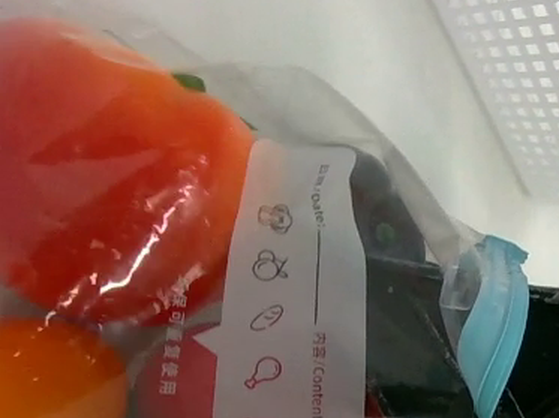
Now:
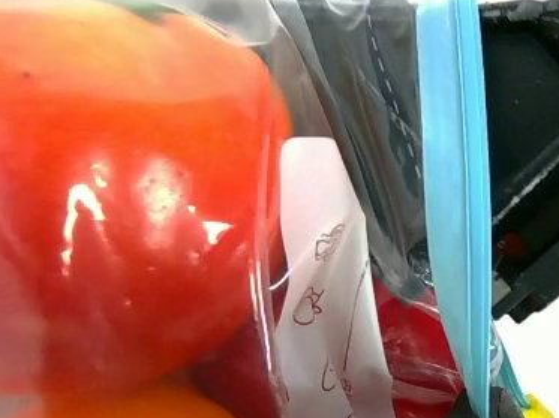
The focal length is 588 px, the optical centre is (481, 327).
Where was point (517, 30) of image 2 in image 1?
moved
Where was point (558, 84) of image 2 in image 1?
moved
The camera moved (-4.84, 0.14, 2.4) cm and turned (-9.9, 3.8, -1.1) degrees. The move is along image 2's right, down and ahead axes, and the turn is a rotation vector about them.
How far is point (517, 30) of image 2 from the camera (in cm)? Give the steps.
Match in image 1: it moved, so can't triangulate
Depth by eye ~ 12.3 cm
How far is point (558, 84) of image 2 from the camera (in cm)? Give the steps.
Match in image 1: it moved, so can't triangulate
Depth by eye ~ 12.6 cm
